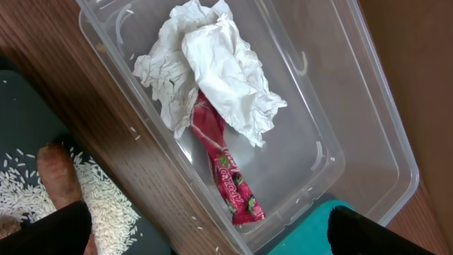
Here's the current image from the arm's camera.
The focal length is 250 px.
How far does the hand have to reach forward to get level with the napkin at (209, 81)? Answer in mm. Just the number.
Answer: 153
